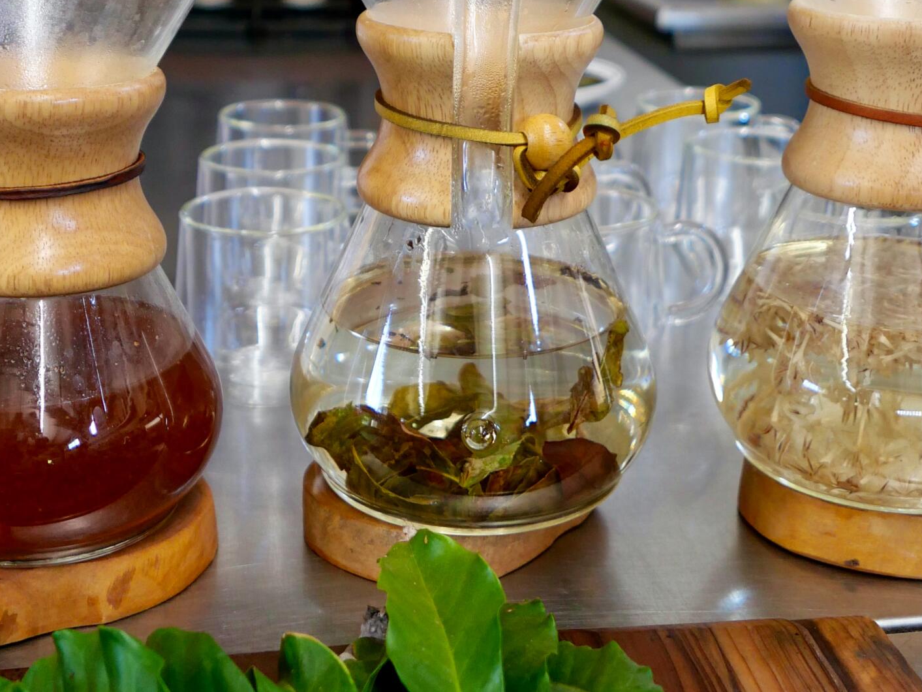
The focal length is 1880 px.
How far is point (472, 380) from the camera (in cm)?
63.0
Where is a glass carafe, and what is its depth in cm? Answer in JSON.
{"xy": [443, 232], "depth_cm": 63.9}
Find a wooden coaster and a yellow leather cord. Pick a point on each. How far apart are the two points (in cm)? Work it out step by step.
Wooden coaster: at (6, 593), depth ≈ 62.6 cm
Yellow leather cord: at (579, 151), depth ≈ 60.2 cm
Offset across the image ≈ 23.9 cm
Depth offset = 62.6 - 60.2 = 2.4 cm
Straight-line distance = sqrt(offset across the image^2 + depth offset^2) = sqrt(23.9^2 + 2.4^2) = 24.0 cm
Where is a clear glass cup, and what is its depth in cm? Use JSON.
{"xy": [256, 281], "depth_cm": 84.2}
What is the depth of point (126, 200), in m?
0.631
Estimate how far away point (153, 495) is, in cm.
63.9
